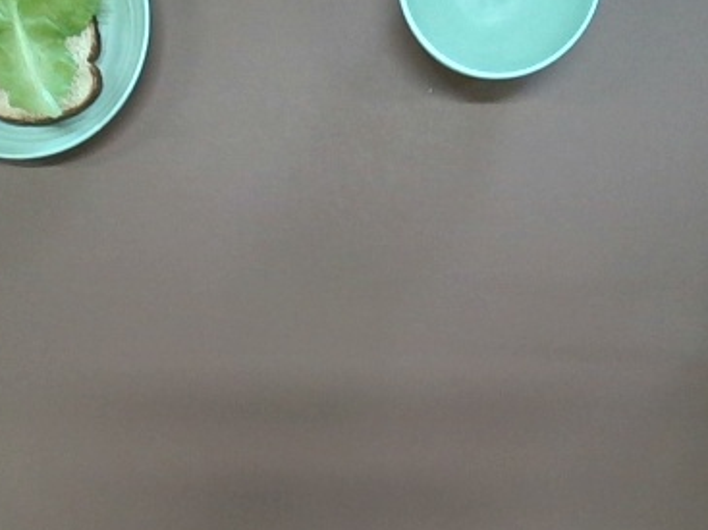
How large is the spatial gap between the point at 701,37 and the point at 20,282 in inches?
21.31

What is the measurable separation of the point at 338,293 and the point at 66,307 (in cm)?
21.2

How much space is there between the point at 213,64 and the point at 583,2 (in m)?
0.26

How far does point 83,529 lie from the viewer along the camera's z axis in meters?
0.58

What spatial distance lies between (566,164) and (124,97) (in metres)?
0.33

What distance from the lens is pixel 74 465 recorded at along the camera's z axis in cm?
57.6

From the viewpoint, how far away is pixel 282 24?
565 millimetres

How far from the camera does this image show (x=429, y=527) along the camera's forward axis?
22.86 inches

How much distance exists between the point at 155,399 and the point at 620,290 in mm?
367

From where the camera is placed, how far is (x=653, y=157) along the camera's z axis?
57.2 cm

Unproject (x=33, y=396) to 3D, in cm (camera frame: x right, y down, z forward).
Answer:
(-25.5, 10.4, 57.4)

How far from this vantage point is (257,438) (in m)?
0.58

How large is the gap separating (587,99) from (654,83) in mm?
50

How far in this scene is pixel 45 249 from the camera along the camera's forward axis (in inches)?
22.43

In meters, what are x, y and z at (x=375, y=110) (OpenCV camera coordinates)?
(0.015, -0.113, 0.568)

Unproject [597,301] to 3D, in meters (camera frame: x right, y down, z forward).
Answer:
(0.183, 0.029, 0.575)

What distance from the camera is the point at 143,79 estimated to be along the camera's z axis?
0.56 meters

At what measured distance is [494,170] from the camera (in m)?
0.57
